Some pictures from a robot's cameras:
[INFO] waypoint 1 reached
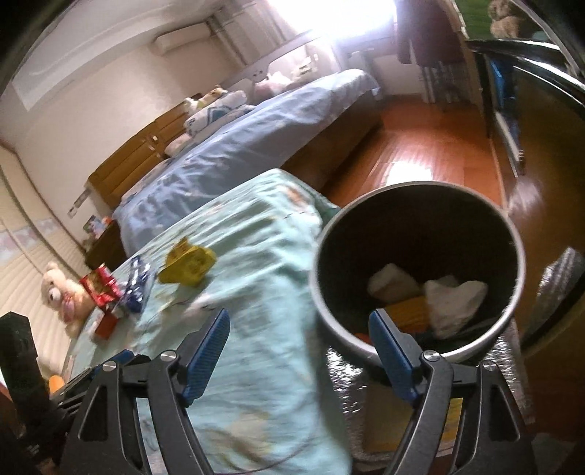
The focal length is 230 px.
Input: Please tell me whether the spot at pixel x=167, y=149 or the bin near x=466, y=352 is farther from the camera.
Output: The spot at pixel x=167, y=149.
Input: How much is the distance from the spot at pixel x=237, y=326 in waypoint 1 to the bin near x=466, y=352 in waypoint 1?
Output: 17.6 cm.
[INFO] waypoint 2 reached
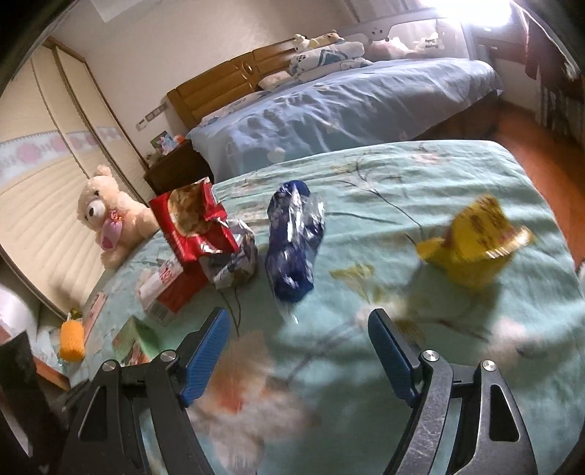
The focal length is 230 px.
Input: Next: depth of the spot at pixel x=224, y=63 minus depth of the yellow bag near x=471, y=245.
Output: 158.0 cm.
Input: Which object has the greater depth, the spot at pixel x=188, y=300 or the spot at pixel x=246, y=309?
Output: The spot at pixel x=188, y=300.
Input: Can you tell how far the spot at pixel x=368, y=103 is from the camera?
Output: 46.5 cm.
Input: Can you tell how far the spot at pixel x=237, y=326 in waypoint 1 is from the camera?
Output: 18.0 cm.
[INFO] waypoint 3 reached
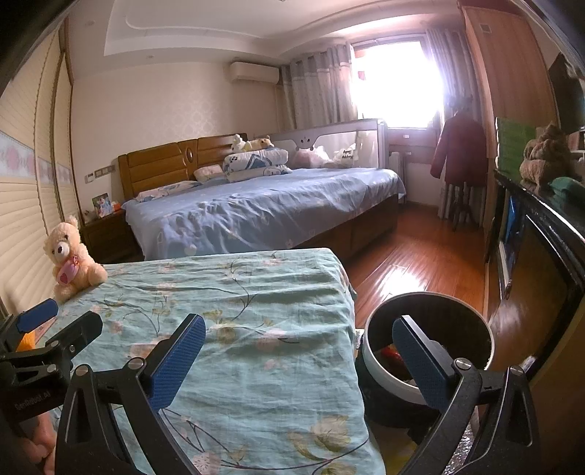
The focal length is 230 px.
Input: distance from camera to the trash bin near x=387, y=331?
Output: 33.4 cm.
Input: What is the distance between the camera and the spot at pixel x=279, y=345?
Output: 25.4 cm.
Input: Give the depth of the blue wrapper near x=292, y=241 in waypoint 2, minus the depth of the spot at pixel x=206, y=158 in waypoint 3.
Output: -233.5 cm.
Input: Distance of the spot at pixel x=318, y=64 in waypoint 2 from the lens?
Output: 122.1 cm.
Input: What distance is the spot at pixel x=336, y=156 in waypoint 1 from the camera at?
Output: 113.4 cm.
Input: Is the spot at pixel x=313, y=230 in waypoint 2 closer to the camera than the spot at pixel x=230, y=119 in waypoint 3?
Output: Yes.
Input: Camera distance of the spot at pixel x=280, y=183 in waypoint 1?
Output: 33.6 cm.
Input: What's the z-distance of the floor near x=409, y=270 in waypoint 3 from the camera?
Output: 125.0 cm.
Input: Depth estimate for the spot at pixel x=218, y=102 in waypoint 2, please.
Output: 184.8 cm.
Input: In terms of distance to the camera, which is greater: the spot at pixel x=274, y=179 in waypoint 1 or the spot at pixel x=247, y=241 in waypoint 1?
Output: The spot at pixel x=274, y=179 in waypoint 1.
